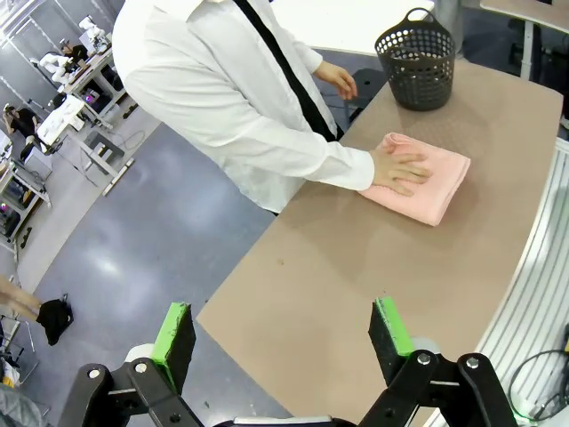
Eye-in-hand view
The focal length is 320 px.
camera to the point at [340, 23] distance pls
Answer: About 135 centimeters.
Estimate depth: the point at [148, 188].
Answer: 270 centimeters from the camera.
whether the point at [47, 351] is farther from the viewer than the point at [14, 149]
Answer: No.
